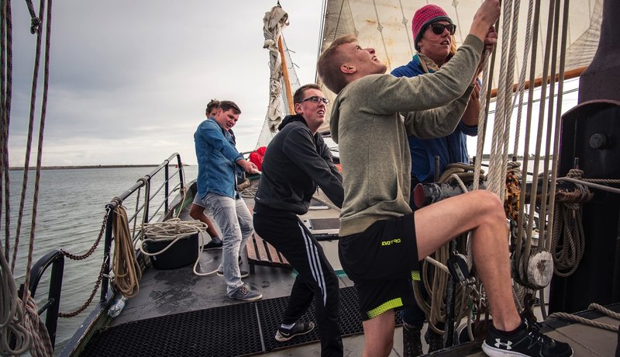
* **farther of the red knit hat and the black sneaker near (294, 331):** the black sneaker
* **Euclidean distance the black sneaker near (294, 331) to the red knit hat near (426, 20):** 1.78 metres
